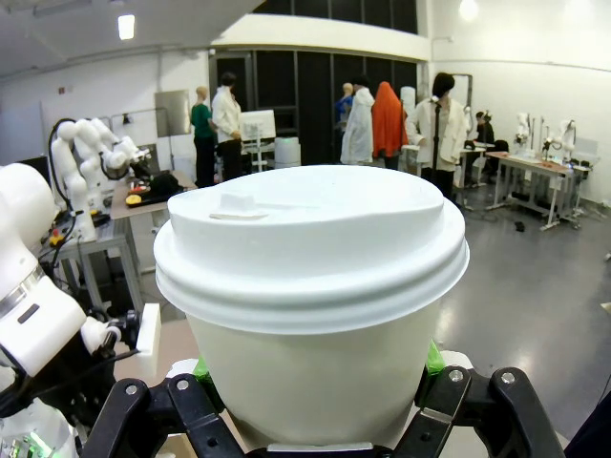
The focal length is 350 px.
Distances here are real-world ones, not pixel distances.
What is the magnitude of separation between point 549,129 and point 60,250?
6214 millimetres

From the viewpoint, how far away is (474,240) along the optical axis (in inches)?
141.55

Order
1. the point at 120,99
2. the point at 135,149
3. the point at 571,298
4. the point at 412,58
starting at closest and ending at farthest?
the point at 135,149
the point at 571,298
the point at 120,99
the point at 412,58

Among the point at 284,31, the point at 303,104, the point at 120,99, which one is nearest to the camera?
the point at 120,99

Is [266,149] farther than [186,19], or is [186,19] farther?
[266,149]

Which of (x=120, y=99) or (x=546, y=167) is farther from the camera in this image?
(x=120, y=99)

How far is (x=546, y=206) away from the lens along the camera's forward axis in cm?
419.2

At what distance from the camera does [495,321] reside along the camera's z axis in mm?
2248

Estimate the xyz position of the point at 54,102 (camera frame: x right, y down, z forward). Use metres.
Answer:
(-4.241, -2.265, 4.479)

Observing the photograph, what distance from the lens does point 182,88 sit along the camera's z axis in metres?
5.567

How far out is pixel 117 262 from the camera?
2673 millimetres

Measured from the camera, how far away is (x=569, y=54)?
407.8 cm

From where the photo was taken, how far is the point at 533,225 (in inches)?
154.94

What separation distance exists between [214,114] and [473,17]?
571.0 centimetres

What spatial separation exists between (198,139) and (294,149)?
132.6 cm

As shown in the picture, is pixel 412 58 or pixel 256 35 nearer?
pixel 256 35

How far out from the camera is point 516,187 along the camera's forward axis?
4.707 m

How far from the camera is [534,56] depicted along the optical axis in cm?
471.9

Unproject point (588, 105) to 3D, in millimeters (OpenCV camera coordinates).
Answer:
(4675, -2166, 4058)

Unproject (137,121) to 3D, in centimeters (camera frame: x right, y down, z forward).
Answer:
(-293.3, -200.9, 538.5)

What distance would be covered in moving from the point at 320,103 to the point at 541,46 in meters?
4.497

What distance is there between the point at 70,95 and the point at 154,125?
1676 millimetres

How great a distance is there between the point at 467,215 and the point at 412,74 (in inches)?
175.65
